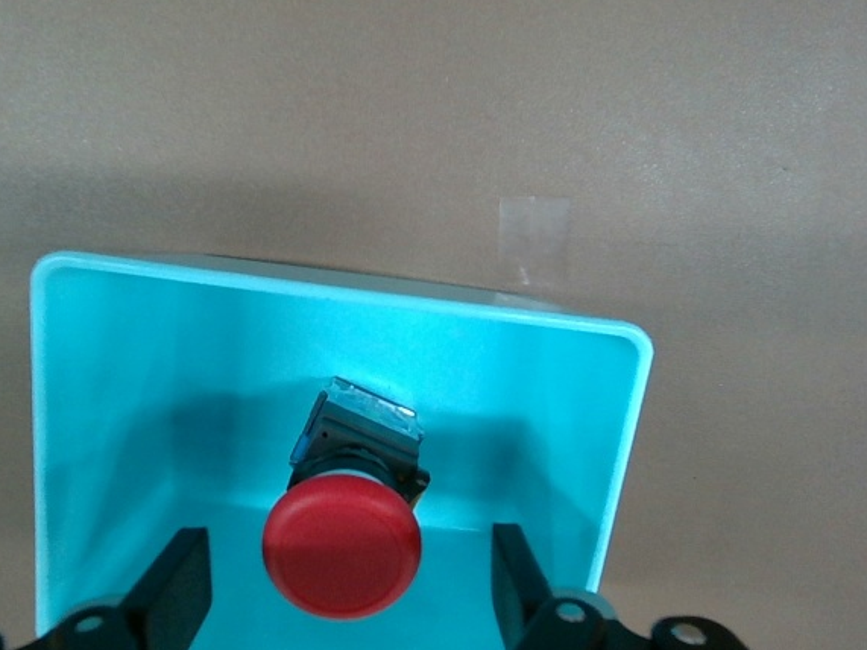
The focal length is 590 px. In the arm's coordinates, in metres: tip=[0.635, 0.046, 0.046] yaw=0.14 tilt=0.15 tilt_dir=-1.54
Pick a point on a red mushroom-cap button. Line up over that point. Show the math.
Red mushroom-cap button: at (342, 552)
Spot straight below the gripper: (351, 548)
Gap right in the image: about -0.001 m
Gap up in the image: about 0.005 m
Image right, in the arm's axes = (cos(yaw), sin(yaw)) = (cos(0.14), sin(0.14)) = (0.990, 0.140)
Image up, in the arm's axes = (-sin(yaw), cos(yaw)) = (-0.140, 0.990)
Move = gap right * image right + gap up * image up = -0.001 * (0.990, 0.140) + 0.005 * (-0.140, 0.990) = (-0.002, 0.005) m
Goal = tip + move = (0.635, 0.046) + (-0.002, 0.005) = (0.633, 0.051) m
Length of the move = sqrt((-0.002)^2 + 0.005^2) = 0.005 m
Lined up already (within 0.02 m)? 0.005 < 0.02, so yes
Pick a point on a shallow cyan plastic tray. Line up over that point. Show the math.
Shallow cyan plastic tray: at (96, 409)
Spot straight below the gripper: (351, 548)
Gap right in the image: about -0.071 m
Gap up in the image: about 0.039 m
Image right, in the arm's axes = (cos(yaw), sin(yaw)) = (cos(0.14), sin(0.14)) = (0.990, 0.140)
Image up, in the arm's axes = (-sin(yaw), cos(yaw)) = (-0.140, 0.990)
Move = gap right * image right + gap up * image up = -0.071 * (0.990, 0.140) + 0.039 * (-0.140, 0.990) = (-0.076, 0.029) m
Goal = tip + move = (0.635, 0.046) + (-0.076, 0.029) = (0.559, 0.075) m
Length of the move = sqrt((-0.076)^2 + 0.029^2) = 0.081 m
Lined up already (within 0.02 m)? 0.081 >= 0.02, so no
